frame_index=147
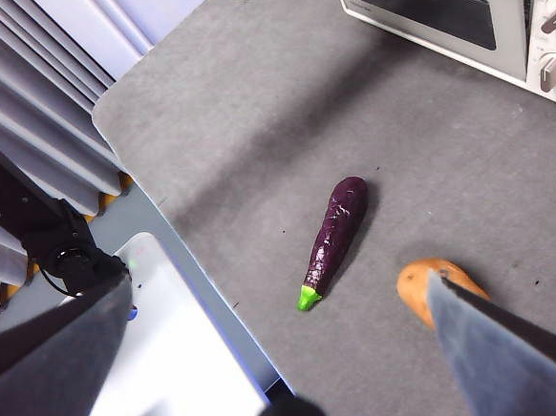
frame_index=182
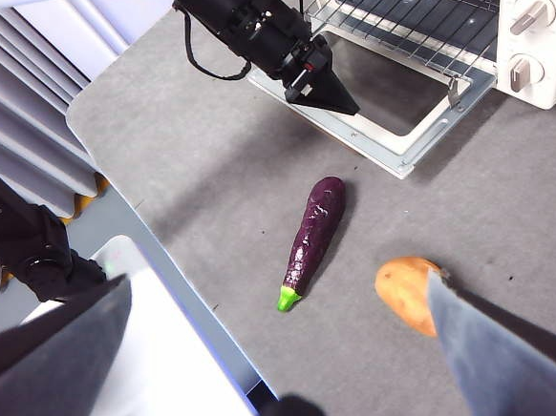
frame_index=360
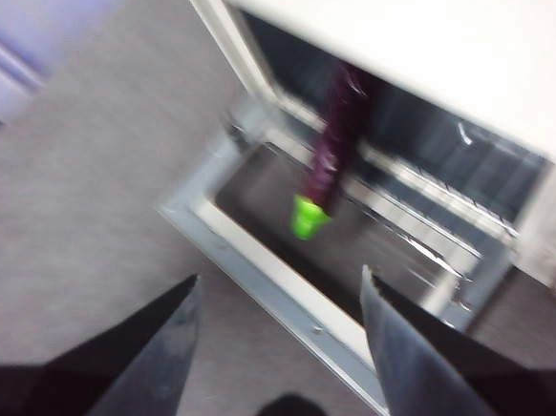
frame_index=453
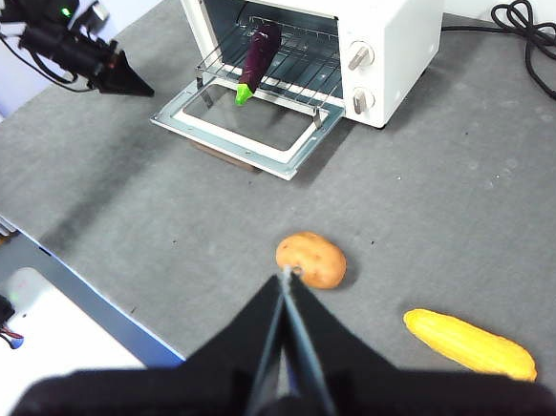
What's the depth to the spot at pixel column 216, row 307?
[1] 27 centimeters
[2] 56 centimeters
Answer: 2
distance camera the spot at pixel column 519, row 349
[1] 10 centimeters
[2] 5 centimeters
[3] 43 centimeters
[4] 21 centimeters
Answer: 3
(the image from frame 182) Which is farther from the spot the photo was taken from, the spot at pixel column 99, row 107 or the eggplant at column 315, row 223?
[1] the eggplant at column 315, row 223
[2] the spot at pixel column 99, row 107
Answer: 2
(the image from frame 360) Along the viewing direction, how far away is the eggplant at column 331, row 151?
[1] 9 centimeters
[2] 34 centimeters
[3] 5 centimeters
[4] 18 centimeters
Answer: 2
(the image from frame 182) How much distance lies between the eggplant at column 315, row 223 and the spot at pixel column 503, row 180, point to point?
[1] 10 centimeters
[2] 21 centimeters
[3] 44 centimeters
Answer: 2
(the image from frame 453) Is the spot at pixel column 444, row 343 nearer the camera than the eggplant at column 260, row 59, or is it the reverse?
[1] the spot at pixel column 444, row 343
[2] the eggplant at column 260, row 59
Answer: 1
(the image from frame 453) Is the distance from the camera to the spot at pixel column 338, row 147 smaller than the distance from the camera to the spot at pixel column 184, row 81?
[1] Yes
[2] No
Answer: 1
